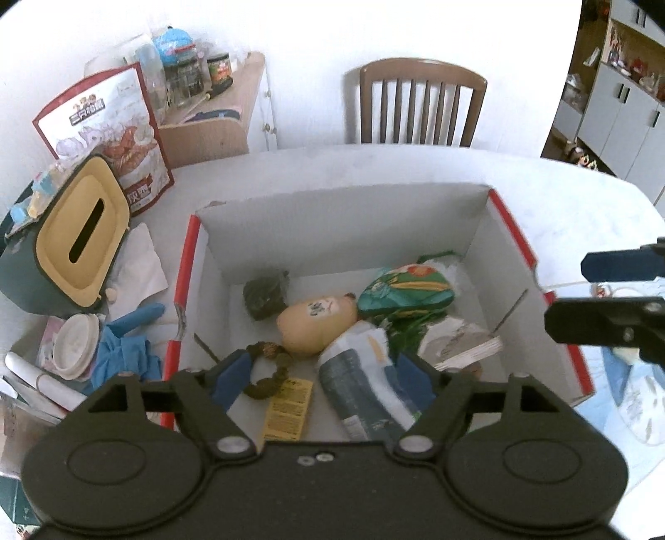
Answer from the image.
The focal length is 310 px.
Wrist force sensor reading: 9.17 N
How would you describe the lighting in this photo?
The scene is brightly lit, with the wall and table looking almost washed out.
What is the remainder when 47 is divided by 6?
The remainder is 5, since 6 times 7 is 42.
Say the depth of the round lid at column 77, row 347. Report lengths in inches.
about 10.2 inches
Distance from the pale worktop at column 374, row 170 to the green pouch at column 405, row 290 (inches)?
about 10.6 inches
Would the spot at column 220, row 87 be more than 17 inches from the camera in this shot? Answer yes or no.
yes
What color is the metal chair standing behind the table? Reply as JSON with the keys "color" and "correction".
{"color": "brown", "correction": "The chair looks wooden, not metal."}
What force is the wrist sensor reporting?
9.17 N
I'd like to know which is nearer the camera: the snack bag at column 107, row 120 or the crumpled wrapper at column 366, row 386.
the crumpled wrapper
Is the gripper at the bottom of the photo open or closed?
The gripper is open, with its two blue-tipped fingers spread apart.
